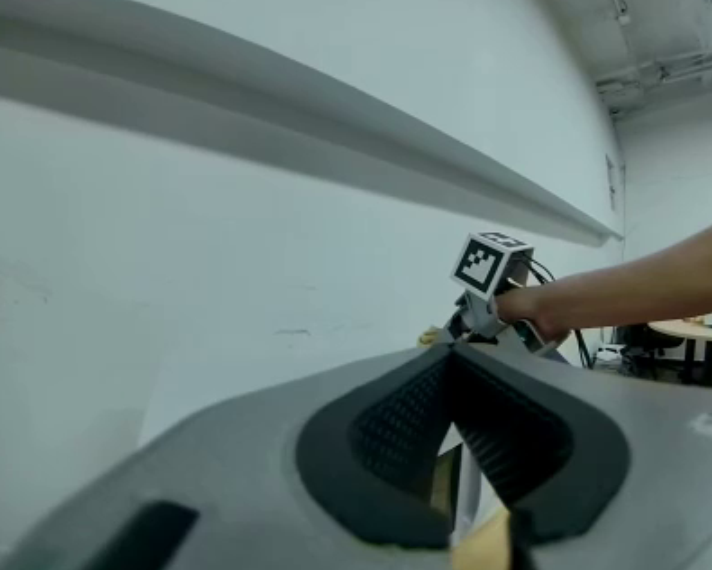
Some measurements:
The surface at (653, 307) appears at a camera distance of 6.8 inches.
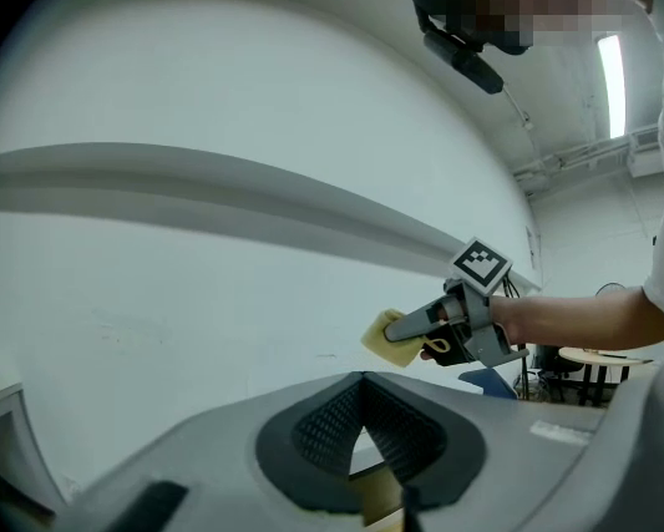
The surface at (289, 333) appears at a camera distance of 22.7 inches.
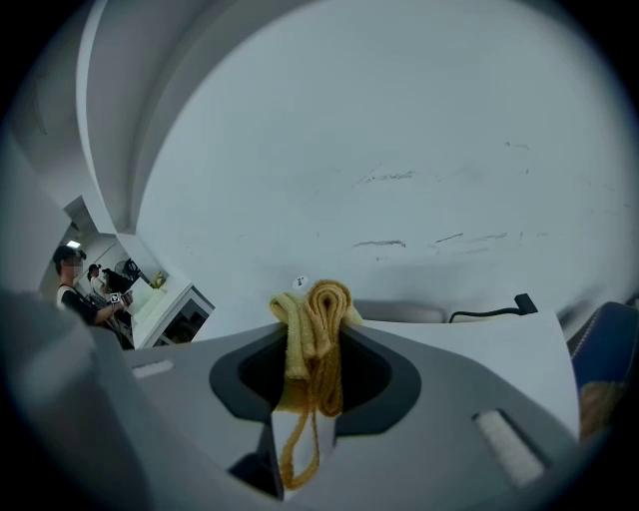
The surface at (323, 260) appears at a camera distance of 11.5 inches.
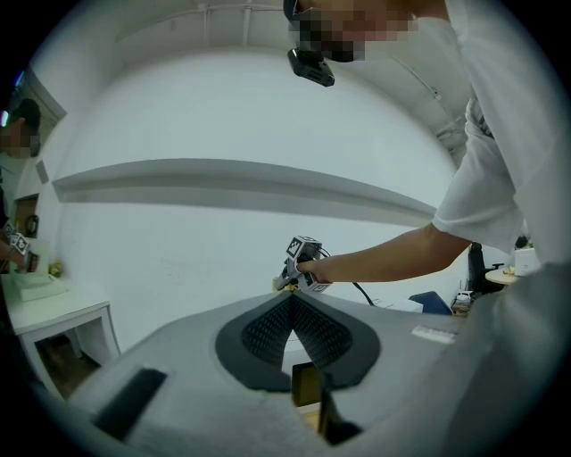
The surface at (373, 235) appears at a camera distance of 30.2 inches.
